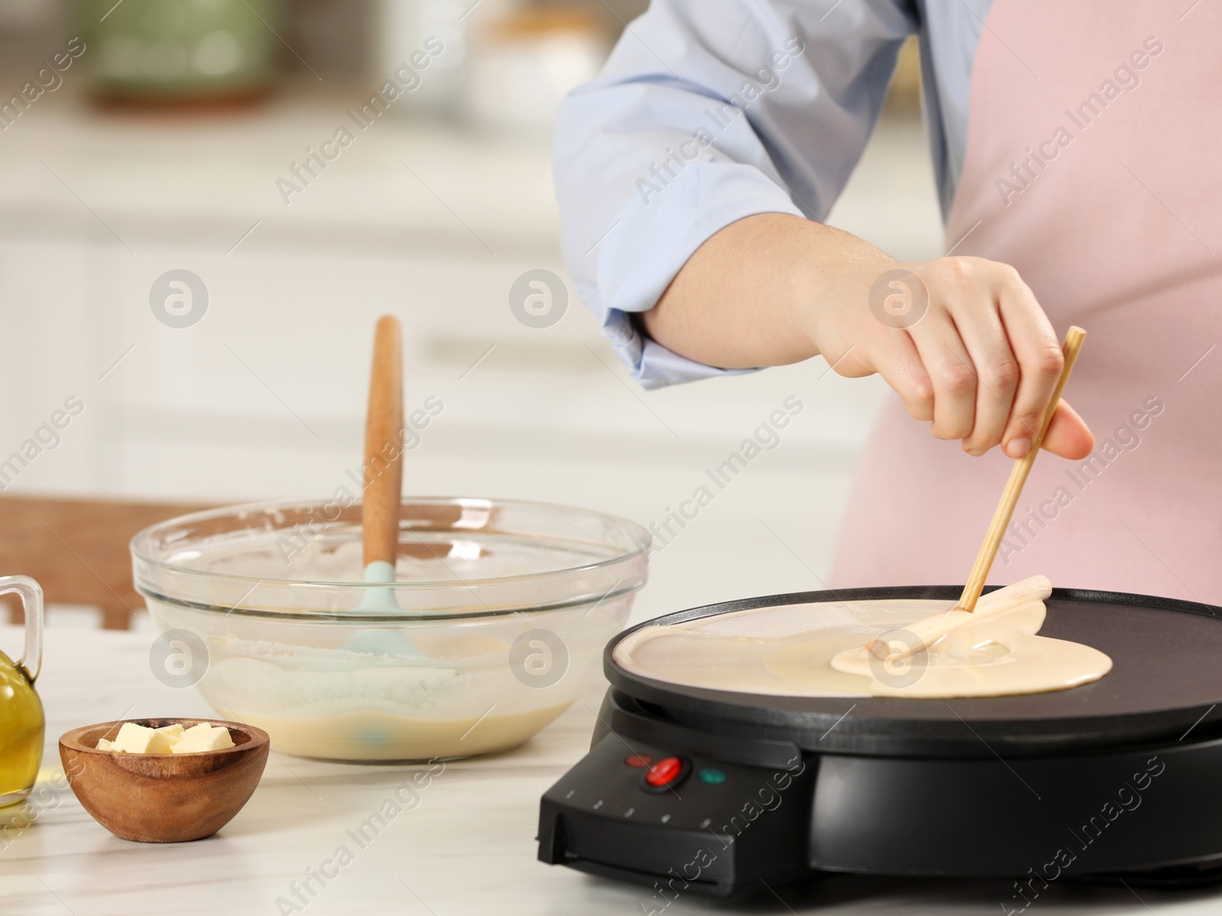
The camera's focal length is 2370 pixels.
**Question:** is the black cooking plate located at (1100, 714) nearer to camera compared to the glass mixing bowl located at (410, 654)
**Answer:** Yes

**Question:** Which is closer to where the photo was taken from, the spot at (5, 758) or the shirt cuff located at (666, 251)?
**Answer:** Looks like the spot at (5, 758).

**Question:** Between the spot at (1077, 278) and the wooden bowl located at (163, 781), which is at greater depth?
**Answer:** It would be the spot at (1077, 278).

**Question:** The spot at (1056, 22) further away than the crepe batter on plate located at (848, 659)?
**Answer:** Yes

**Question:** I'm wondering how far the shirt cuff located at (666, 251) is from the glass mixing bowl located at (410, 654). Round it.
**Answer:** ~30 centimeters

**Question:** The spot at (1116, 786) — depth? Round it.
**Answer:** It's roughly 96 centimeters from the lens.

